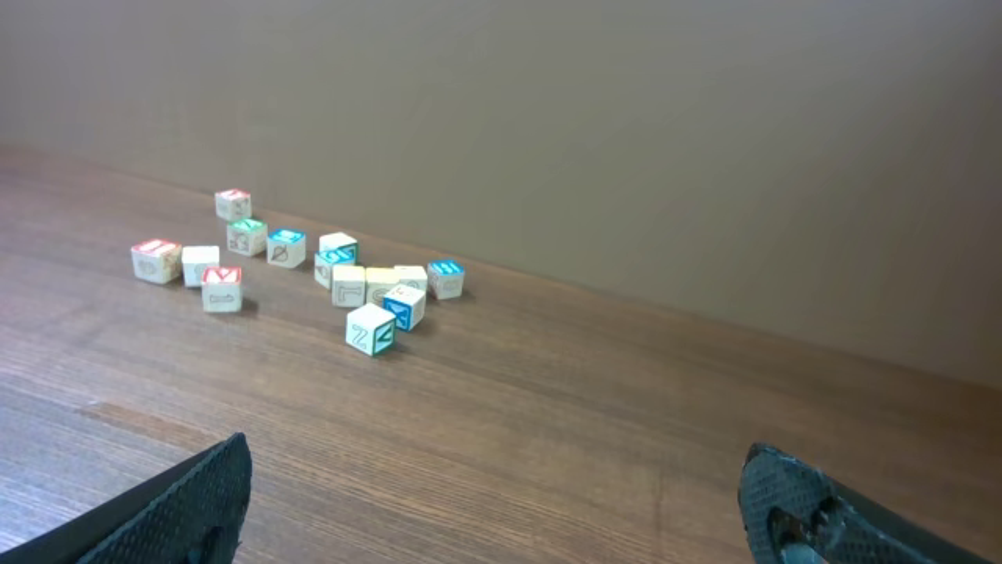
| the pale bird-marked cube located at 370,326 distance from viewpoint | 42.1 centimeters |
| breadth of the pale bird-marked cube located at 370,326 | 4.0 centimeters |
